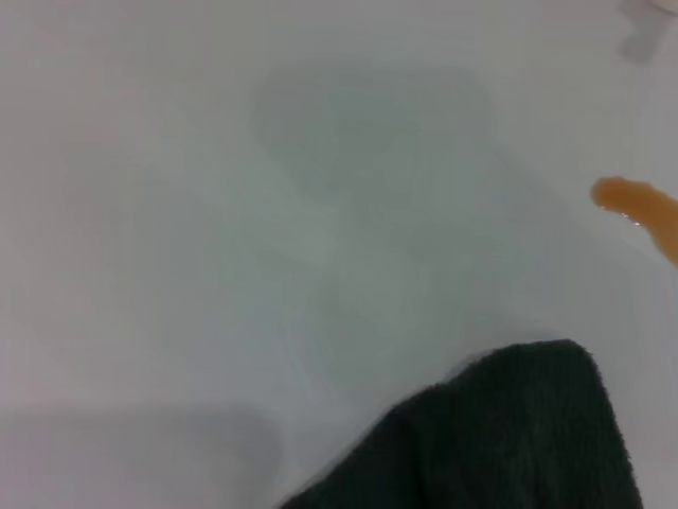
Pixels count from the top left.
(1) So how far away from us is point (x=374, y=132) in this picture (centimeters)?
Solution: About 27.2 cm.
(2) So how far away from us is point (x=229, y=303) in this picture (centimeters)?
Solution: About 22.4 cm.
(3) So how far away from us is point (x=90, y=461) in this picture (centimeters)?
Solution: About 19.4 cm.
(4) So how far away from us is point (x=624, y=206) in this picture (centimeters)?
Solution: About 27.6 cm.
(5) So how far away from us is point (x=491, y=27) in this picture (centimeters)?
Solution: About 31.4 cm.
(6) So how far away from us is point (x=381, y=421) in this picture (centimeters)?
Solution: About 21.5 cm.
